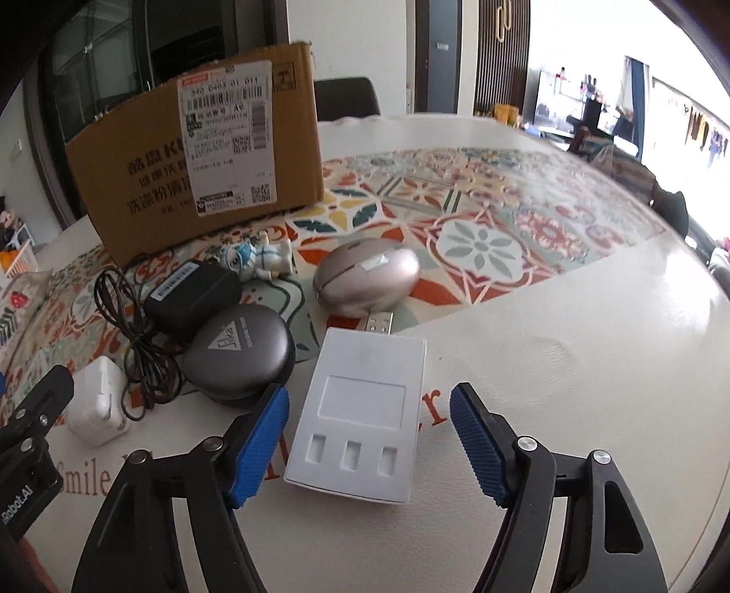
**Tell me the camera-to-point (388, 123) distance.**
49.7 cm

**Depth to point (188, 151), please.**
16.0 cm

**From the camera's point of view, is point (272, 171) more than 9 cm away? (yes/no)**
yes

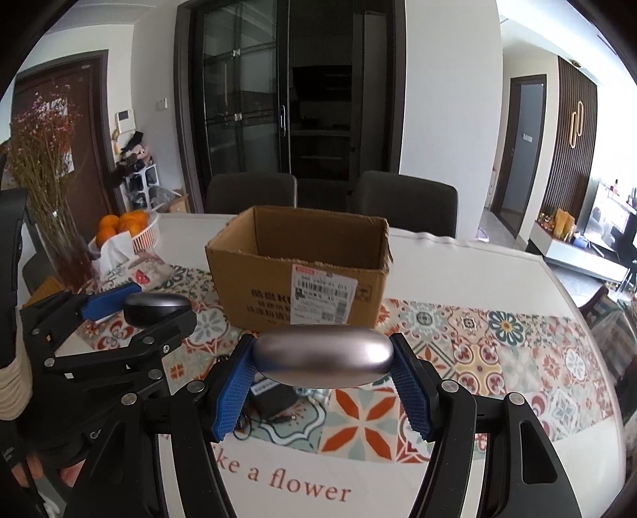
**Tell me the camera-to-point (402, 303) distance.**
43.4 cm

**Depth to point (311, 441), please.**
24.4 cm

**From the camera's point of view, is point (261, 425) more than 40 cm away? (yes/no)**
no

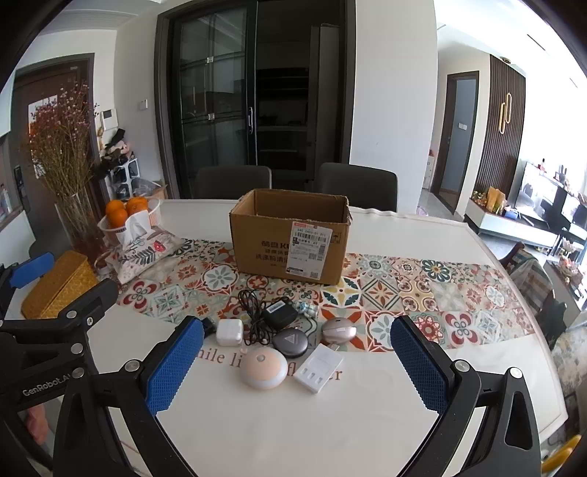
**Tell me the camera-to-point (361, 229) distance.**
69.7 cm

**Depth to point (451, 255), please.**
58.7 cm

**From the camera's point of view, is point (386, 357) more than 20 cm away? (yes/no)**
yes

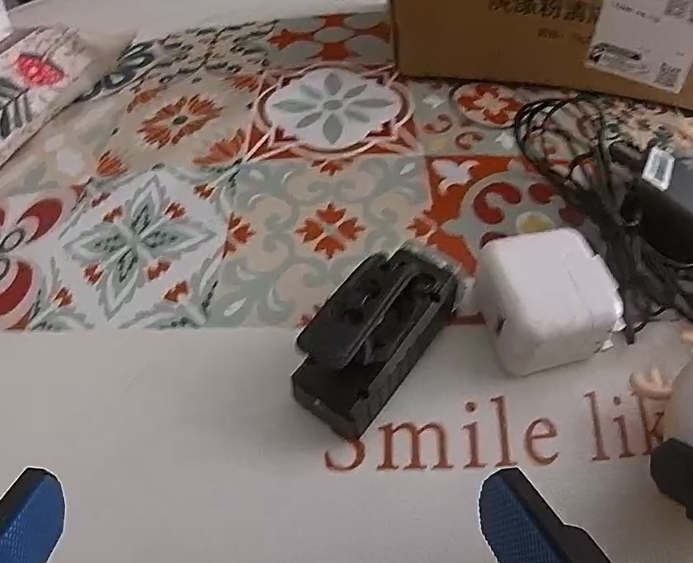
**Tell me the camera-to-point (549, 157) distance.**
24.7 cm

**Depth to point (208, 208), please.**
23.7 cm

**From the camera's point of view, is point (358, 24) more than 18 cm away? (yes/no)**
yes

